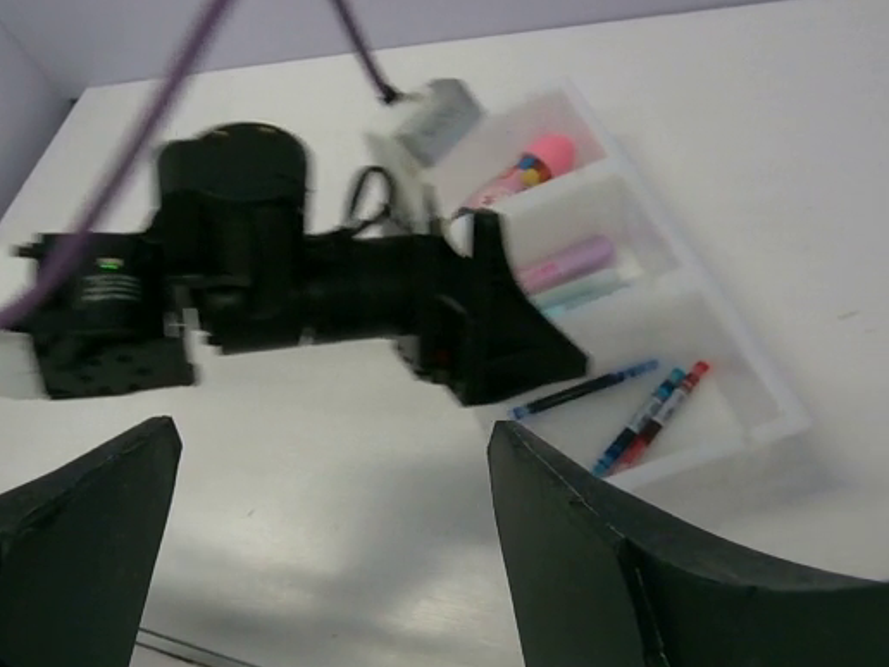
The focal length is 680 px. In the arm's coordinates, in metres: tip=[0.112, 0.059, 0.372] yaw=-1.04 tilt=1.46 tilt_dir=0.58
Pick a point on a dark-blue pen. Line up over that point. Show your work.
Dark-blue pen: at (645, 412)
Spot straight below the gripper: (546, 664)
Error right in the image ≈ 0.093 m
Error up in the image ≈ 0.160 m
Image right, in the arm's axes = (cos(yaw), sin(yaw)) = (cos(-1.04), sin(-1.04)) = (0.506, -0.862)
Image up, in the arm's axes = (-sin(yaw), cos(yaw)) = (0.862, 0.506)
Move = error right * image right + error up * image up = 0.093 * (0.506, -0.862) + 0.160 * (0.862, 0.506) = (0.185, 0.001) m
New position = tip + move = (0.112, 0.059) + (0.185, 0.001) = (0.297, 0.060) m
Length of the move = sqrt(0.185^2 + 0.001^2) = 0.185 m
Lined up already (within 0.02 m)? 0.185 >= 0.02, so no
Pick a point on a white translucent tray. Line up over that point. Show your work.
White translucent tray: at (672, 316)
Spot straight below the gripper: (546, 664)
Error right in the image ≈ 0.120 m
Error up in the image ≈ 0.201 m
Image right, in the arm's axes = (cos(yaw), sin(yaw)) = (cos(-1.04), sin(-1.04)) = (0.506, -0.862)
Image up, in the arm's axes = (-sin(yaw), cos(yaw)) = (0.862, 0.506)
Move = error right * image right + error up * image up = 0.120 * (0.506, -0.862) + 0.201 * (0.862, 0.506) = (0.234, -0.002) m
New position = tip + move = (0.112, 0.059) + (0.234, -0.002) = (0.346, 0.057) m
Length of the move = sqrt(0.234^2 + (-0.002)^2) = 0.234 m
Lined up already (within 0.02 m)? 0.234 >= 0.02, so no
